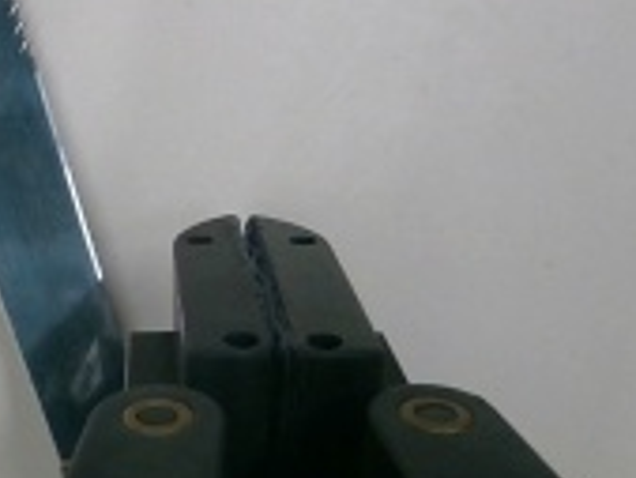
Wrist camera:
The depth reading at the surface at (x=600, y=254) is 14.0 cm.
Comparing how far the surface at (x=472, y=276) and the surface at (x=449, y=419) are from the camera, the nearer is the surface at (x=449, y=419).
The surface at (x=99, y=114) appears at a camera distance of 11.5 cm.
